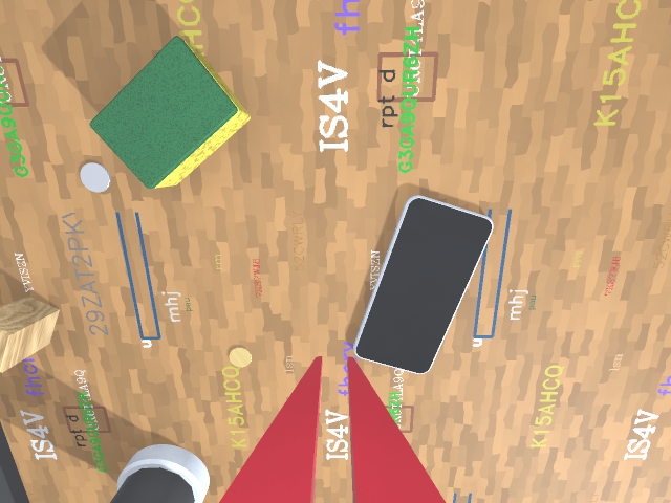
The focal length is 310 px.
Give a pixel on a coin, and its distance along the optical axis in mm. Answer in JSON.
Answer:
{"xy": [240, 356], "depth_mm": 300}

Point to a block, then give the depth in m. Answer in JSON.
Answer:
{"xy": [24, 329], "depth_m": 0.257}

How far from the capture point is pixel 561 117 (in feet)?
0.794

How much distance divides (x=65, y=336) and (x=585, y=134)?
490 mm

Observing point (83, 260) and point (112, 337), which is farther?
point (112, 337)

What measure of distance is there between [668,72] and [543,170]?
10.7 cm

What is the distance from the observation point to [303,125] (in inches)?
9.66

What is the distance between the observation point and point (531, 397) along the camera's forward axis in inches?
12.26

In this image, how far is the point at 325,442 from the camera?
12.95 inches

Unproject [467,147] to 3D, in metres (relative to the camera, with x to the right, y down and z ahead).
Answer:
(0.105, -0.083, 0.248)

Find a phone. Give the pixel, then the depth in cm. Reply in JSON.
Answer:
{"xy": [421, 283], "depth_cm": 27.1}

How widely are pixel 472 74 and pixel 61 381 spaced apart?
0.467 m

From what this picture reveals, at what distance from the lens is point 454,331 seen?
0.292 m

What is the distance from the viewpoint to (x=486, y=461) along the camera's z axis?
13.14 inches

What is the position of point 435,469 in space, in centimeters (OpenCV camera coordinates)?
(10.8, 23.7, 33.7)

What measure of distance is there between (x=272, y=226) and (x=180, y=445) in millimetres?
262

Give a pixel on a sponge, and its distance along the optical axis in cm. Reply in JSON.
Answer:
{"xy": [170, 116], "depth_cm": 20.8}

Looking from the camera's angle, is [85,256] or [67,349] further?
[67,349]

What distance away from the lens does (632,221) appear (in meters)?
0.263

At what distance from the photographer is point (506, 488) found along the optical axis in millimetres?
344

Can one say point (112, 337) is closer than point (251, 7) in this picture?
No
